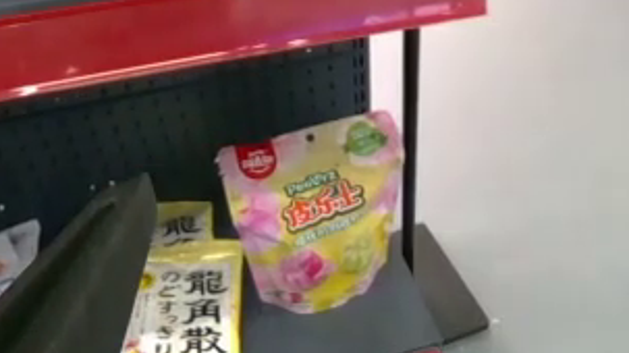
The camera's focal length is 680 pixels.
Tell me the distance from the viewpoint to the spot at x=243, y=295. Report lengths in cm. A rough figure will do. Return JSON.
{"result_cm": 77}
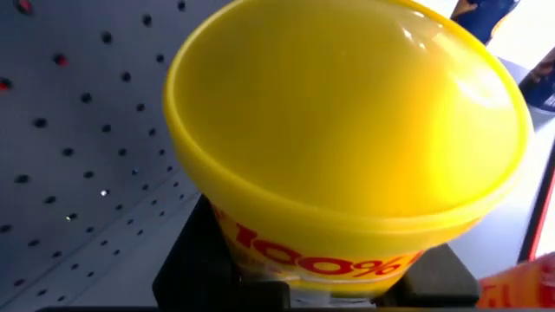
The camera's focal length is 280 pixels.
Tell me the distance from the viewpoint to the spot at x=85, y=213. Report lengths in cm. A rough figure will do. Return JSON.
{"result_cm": 22}
